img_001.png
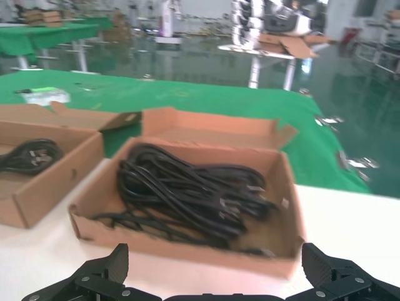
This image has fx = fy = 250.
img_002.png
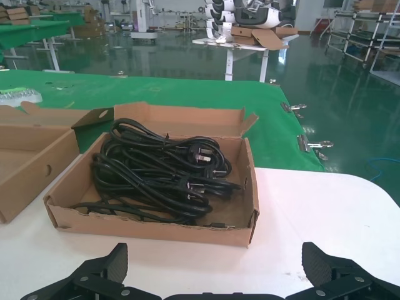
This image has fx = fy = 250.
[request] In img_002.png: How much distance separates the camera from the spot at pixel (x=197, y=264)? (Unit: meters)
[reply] Measured from the camera, the spot at pixel (x=197, y=264) is 0.26 m away.
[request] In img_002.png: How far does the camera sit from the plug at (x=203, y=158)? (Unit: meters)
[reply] The plug at (x=203, y=158) is at a depth of 0.38 m.
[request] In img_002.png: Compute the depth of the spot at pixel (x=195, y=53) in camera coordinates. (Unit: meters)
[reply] The image puts the spot at pixel (x=195, y=53) at a depth of 4.17 m.
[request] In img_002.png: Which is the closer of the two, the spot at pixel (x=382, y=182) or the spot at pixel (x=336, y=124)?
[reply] When the spot at pixel (x=382, y=182) and the spot at pixel (x=336, y=124) are compared by distance to the camera, the closer is the spot at pixel (x=382, y=182).
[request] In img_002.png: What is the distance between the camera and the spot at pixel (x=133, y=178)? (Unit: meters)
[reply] From the lens, the spot at pixel (x=133, y=178) is about 0.33 m away.
